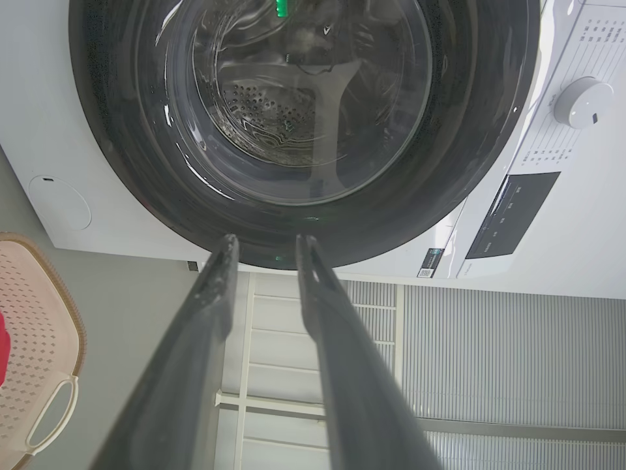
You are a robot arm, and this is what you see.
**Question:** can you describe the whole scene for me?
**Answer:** a white front-load washing machine with a dark round door fills much of the view, turned sideways so its dial and display panel are on the right. two grey gripper fingers reach in from the bottom, with a pale rack and a ribbed panel behind them. on the left there's part of a light pink basket with holes and something red in it.

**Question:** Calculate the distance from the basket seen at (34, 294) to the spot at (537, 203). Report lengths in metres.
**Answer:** 0.793m

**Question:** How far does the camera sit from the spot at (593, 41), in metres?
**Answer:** 0.385m

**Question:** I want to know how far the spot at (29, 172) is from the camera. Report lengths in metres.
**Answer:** 0.482m

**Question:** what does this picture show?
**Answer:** a robot gripper with open fingers in front of a white washing machine, with a pink basket off to the left.

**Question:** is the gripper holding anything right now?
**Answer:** no, nothing

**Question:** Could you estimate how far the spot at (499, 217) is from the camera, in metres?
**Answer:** 0.528m

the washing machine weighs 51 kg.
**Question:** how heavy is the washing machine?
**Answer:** 51 kg

